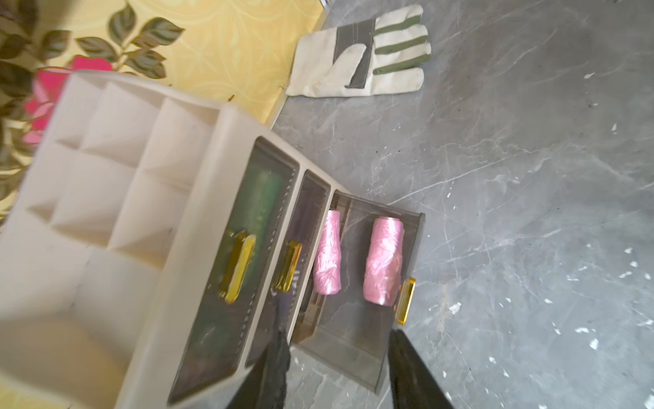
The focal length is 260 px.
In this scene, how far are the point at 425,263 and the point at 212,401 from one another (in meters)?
0.401

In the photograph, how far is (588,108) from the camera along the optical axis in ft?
0.954

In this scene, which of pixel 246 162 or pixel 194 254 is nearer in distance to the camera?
pixel 194 254

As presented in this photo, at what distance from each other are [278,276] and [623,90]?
0.429 metres

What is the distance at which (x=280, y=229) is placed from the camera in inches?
9.57

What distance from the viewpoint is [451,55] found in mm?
370

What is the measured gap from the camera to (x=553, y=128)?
302 millimetres

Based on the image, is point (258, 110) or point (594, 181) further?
point (258, 110)

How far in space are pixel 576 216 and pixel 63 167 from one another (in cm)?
49.1

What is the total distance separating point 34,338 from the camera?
0.678ft

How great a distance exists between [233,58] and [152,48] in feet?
0.382

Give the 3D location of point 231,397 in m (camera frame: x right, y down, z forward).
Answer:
(-0.151, 0.286, 0.420)

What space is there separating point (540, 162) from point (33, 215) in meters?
0.497

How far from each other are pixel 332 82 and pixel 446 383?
43.0cm

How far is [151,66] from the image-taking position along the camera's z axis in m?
0.346

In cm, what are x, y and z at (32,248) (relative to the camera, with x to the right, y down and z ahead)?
(-23.7, 3.3, 21.5)

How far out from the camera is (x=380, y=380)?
31.7 cm

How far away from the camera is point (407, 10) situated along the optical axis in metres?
0.408

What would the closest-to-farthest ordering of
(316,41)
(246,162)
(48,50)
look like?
(246,162) < (48,50) < (316,41)

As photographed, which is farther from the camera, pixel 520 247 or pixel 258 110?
pixel 258 110

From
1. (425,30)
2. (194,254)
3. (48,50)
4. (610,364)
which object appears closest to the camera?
(194,254)

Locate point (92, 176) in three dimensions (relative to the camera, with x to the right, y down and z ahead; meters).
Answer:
(-0.178, -0.020, 0.201)

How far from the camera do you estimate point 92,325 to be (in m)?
0.233
